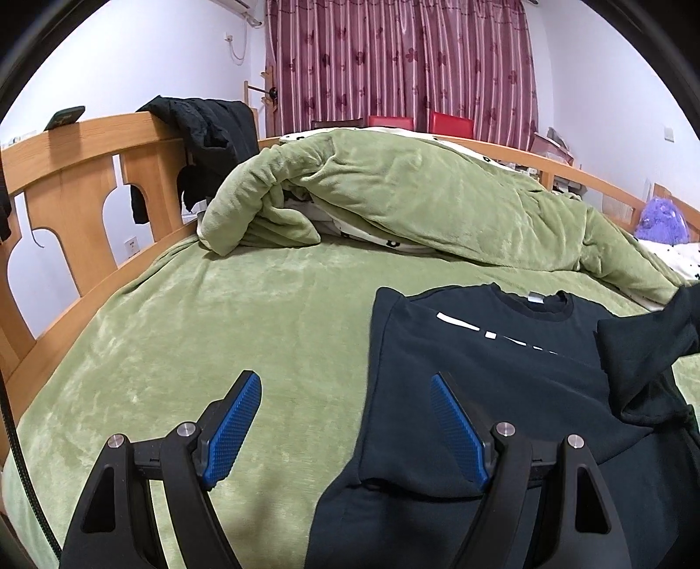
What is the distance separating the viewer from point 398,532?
13.5cm

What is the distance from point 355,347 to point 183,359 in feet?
0.727

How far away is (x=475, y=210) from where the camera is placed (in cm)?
50.4

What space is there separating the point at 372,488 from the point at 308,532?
0.197ft

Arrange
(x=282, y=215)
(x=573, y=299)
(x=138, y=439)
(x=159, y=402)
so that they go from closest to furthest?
1. (x=138, y=439)
2. (x=159, y=402)
3. (x=573, y=299)
4. (x=282, y=215)

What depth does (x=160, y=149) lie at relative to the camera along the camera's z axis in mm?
459

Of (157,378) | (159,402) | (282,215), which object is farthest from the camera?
(282,215)

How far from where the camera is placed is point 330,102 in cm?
173.1

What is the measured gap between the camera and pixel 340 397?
25.5cm

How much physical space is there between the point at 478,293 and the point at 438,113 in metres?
1.957

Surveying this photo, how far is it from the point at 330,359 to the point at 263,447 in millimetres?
125

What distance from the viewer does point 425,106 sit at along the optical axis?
5.442ft

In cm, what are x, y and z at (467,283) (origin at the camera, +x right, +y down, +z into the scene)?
(21.0, -3.6, 43.1)

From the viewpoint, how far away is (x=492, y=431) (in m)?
0.071

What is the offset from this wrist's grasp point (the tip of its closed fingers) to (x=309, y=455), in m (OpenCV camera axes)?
(-0.031, 0.093, 0.071)

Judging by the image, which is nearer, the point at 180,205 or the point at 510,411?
the point at 510,411

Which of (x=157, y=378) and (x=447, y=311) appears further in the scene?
(x=447, y=311)

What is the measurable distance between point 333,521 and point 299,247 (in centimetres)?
51.6

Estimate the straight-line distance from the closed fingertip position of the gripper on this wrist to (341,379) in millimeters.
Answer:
150

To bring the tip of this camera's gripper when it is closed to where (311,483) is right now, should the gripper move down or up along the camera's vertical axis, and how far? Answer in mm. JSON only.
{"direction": "down", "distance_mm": 108}

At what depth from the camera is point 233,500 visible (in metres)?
0.161

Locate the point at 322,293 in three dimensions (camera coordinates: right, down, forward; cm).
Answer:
(-3.5, -1.7, 41.1)

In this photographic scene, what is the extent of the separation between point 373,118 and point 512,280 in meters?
1.889

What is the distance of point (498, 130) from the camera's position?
65.33 inches

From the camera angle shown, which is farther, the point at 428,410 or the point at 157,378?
the point at 157,378

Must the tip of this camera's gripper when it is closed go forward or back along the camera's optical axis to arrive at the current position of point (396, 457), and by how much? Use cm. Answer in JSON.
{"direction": "forward", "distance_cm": 4.8}

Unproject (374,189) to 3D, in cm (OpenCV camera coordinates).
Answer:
(5.6, -22.7, 49.3)
